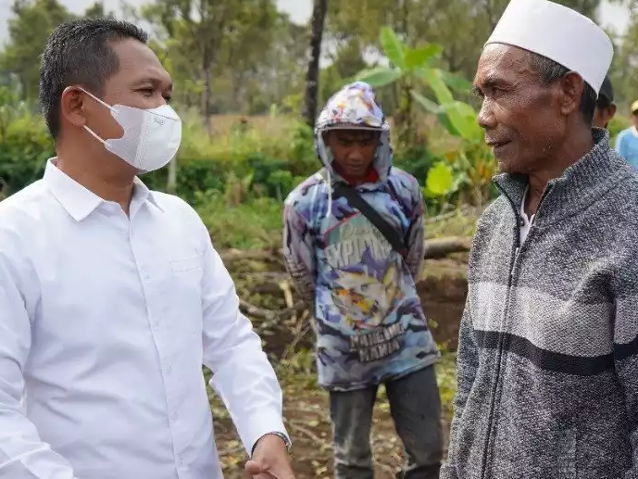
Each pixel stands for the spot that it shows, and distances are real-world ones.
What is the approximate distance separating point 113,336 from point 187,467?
1.12 feet

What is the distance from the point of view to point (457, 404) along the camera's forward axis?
2029 mm

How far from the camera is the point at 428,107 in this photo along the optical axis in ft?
36.3

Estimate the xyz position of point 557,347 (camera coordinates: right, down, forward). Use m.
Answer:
(0.45, 0.21, 1.62)

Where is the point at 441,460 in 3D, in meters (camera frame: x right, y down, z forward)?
(0.52, 0.93, 3.68)

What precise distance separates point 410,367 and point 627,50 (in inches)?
1533

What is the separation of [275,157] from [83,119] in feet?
43.6

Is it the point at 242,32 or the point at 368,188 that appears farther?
the point at 242,32

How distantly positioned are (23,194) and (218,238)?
297 inches

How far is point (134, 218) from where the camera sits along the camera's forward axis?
6.49 ft

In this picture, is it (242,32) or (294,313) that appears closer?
(294,313)

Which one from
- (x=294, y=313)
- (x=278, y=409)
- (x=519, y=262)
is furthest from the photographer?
(x=294, y=313)

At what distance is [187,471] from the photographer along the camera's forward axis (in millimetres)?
1930

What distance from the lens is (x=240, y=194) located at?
13504 millimetres

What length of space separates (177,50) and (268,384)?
28.8 meters

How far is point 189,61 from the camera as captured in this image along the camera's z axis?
100 ft

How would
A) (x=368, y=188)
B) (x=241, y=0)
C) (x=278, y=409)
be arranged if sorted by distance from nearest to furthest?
1. (x=278, y=409)
2. (x=368, y=188)
3. (x=241, y=0)

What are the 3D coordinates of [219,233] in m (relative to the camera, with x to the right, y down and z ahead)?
(-1.05, -0.06, 9.58)

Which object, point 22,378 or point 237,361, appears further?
point 237,361

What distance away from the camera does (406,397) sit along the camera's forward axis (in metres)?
3.57

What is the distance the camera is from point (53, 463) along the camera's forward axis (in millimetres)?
1626

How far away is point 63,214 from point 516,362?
3.20 ft

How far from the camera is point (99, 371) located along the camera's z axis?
182 centimetres
